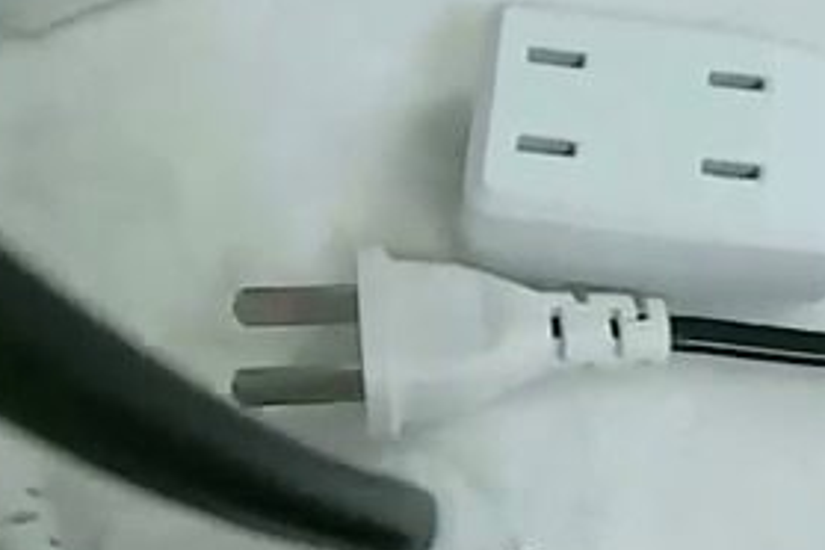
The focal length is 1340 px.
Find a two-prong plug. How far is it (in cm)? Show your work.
Location: (453, 335)
Opposite edges: (434, 422), (463, 267)
Apparent size = √((463 - 434)² + (422 - 267)²) = 158 px
Real size ≈ 2.0 cm
Depth = focal length × real size / apparent size = 1340 × 2.0 / 158 = 17.0 cm
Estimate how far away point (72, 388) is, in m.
0.062
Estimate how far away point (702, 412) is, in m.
0.172
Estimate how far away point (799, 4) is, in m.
0.184
